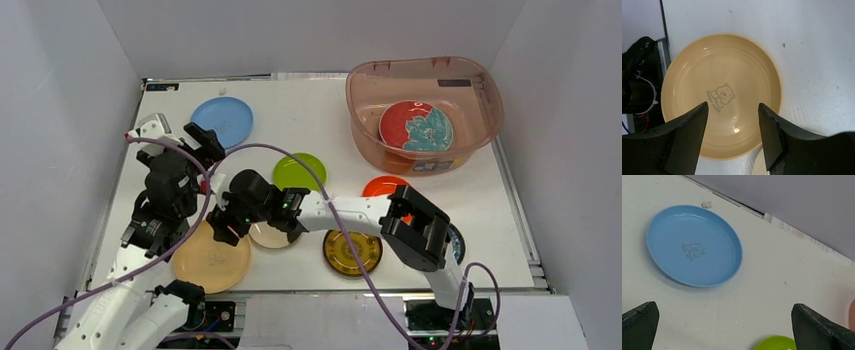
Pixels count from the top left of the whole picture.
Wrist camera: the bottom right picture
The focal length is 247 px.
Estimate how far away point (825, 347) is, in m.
0.095
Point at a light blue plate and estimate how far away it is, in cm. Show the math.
Pixel: (694, 244)
Edge pixels: (649, 227), (739, 265)
Size in pixels = sqrt((739 - 649)^2 + (265 - 227)^2) = 98 px
Physical size: about 19.5 cm
Depth = focal length * physical size / size in pixels = 247 * 19.5 / 98 = 49.1 cm
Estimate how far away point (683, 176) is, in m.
0.633
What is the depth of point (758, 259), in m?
0.578
